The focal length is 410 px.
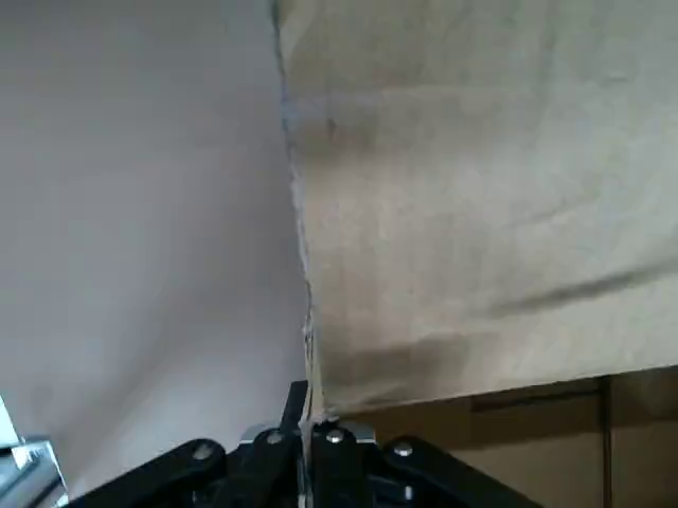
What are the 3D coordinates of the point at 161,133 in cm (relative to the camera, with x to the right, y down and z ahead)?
(-15.0, -10.3, 34.3)

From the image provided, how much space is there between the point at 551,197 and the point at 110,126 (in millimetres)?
349

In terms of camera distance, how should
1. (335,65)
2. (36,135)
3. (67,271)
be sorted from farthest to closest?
(67,271)
(36,135)
(335,65)

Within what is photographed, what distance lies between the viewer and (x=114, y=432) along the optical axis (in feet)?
1.320

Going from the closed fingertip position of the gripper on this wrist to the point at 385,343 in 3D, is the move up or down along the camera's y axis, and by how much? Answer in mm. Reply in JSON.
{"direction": "up", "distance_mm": 25}

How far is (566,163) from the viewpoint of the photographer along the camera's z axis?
134 mm

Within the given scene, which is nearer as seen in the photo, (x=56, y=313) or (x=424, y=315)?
(x=424, y=315)

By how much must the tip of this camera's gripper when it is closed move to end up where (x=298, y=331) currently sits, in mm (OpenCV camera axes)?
(-30, 14, 216)

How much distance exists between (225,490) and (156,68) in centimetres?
34.5

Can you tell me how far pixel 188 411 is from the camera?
15.49 inches

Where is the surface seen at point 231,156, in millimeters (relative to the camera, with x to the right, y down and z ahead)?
(-91, -84, 344)

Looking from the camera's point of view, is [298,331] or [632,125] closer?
[632,125]

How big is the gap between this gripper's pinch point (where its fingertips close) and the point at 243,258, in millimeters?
225

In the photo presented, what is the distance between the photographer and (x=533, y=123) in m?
0.131

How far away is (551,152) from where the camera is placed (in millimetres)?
134

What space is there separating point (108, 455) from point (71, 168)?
28.2 centimetres

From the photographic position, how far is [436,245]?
0.136 meters

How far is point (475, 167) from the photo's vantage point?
0.132 m

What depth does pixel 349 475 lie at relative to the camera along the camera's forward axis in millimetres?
87

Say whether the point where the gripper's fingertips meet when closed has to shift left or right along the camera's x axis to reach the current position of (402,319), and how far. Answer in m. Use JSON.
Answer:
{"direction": "right", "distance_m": 0.029}

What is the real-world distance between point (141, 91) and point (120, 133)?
0.132 feet

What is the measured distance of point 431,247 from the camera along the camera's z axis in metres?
0.136

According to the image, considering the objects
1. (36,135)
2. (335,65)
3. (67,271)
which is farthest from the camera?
(67,271)

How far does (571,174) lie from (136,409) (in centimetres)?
41.9

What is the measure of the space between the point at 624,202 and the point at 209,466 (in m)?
0.151

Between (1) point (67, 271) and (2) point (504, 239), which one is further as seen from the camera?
(1) point (67, 271)

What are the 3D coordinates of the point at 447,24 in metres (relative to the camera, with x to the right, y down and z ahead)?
(0.033, -0.071, 0.125)
